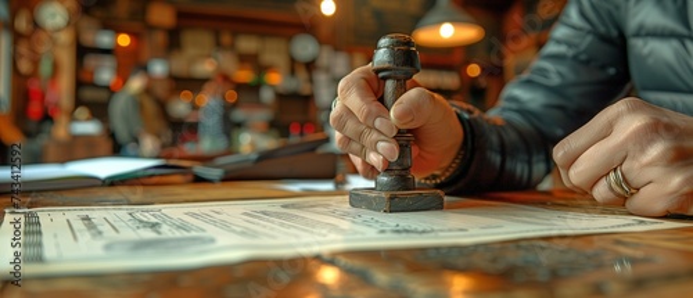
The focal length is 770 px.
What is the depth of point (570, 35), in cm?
78.4
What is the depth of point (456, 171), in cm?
59.4
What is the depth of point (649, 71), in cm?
71.0
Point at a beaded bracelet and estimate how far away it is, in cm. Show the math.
Pixel: (460, 151)
Opposite edges: (440, 185), (473, 108)
Span in the image = √((473 − 440)² + (185 − 108)²) = 84 px
Real span ≈ 6.5 cm
Depth = focal length × real span / span in the image = 770 × 6.5 / 84 = 59.6 cm
